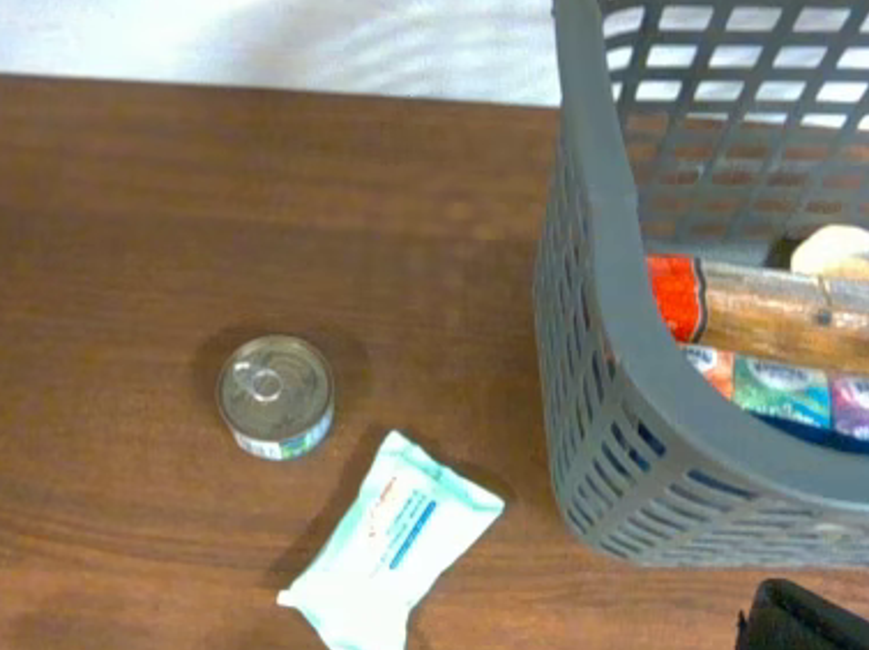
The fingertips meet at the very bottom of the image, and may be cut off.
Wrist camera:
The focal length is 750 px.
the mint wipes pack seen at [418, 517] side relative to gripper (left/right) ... Right
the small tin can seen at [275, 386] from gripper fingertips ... 39.5 centimeters
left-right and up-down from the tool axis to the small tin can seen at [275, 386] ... Left: 6.9 centimeters and down: 15.5 centimeters
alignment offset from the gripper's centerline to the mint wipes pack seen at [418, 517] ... Right: 2.2 centimeters and down: 20.9 centimeters
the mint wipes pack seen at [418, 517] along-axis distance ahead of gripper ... 29.1 centimeters
